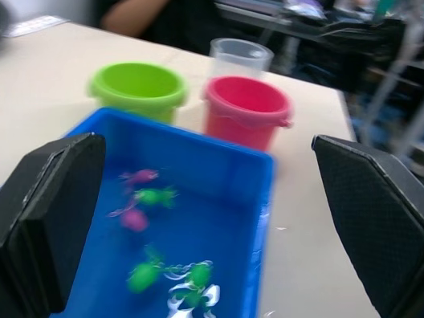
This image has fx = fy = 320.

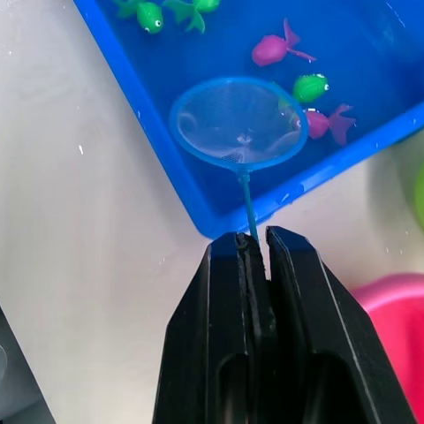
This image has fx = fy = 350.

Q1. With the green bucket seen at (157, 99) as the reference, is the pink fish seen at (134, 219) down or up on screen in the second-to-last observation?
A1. down

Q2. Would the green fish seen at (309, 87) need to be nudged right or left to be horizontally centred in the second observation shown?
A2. left

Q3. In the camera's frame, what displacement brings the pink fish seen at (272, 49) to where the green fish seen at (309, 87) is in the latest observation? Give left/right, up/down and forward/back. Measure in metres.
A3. right by 0.025 metres / down by 0.028 metres / back by 0.003 metres

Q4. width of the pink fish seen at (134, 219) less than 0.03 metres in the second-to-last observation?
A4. yes

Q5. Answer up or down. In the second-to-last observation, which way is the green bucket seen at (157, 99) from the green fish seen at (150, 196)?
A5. up

